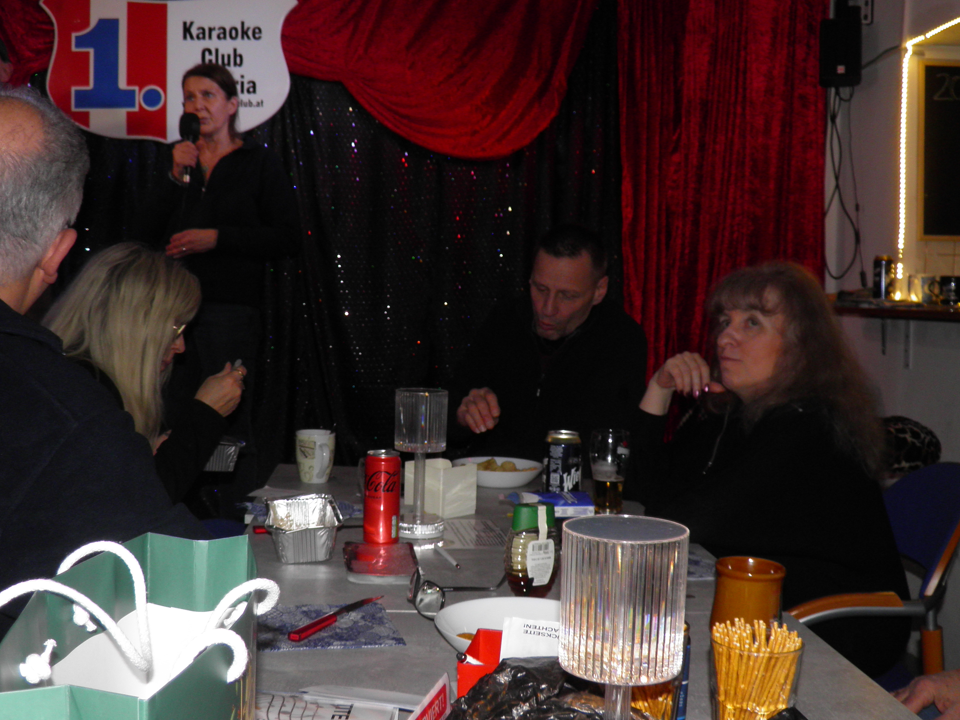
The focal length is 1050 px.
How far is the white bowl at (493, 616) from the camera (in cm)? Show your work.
Edge pixels: (446, 639), (559, 601)
Real size: about 13.2 cm
Apparent size = sqrt((559 - 446)^2 + (639 - 601)^2) = 119 px
Distance = focal length * real size / apparent size = 1050 * 13.2 / 119 = 116.5 cm
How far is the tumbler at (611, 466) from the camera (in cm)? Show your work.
Edge pixels: (609, 428), (609, 513)
Real size: about 16.1 cm
Apparent size = 513 - 428 = 85 px
Distance = focal length * real size / apparent size = 1050 * 16.1 / 85 = 198.9 cm
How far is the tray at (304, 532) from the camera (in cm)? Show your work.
Edge pixels: (266, 524), (340, 523)
Real size: about 11.7 cm
Apparent size = sqrt((340 - 266)^2 + (524 - 523)^2) = 74 px
Distance = focal length * real size / apparent size = 1050 * 11.7 / 74 = 166.0 cm
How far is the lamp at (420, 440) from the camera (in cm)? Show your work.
Edge pixels: (421, 388), (417, 539)
Real size: about 25.6 cm
Apparent size = sqrt((421 - 417)^2 + (539 - 388)^2) = 151 px
Distance = focal length * real size / apparent size = 1050 * 25.6 / 151 = 178.0 cm
